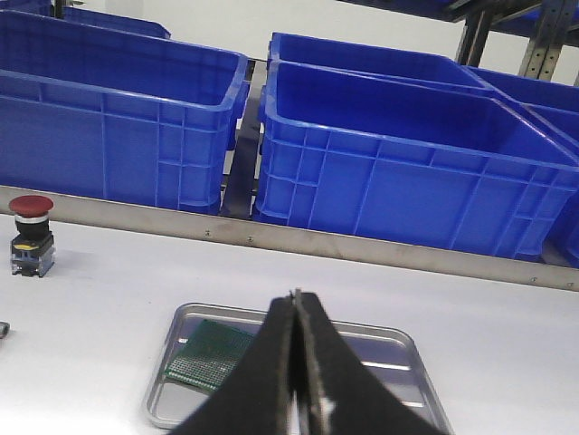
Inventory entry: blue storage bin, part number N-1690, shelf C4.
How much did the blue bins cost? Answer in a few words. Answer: Can't tell from the photo.
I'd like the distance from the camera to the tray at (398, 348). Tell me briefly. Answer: In this image, the depth of the tray at (398, 348) is roughly 0.446 meters.
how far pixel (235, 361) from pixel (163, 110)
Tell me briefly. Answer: Going straight from pixel (235, 361) to pixel (163, 110) covers 0.294 meters.
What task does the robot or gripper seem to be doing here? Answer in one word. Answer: Sorting
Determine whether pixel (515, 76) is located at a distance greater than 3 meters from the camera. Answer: Nope.
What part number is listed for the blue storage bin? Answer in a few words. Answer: N-1690
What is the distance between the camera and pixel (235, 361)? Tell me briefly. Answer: The z-distance from the camera to pixel (235, 361) is 0.390 meters.
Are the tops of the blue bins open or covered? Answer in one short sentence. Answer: The blue bins are open at the top.
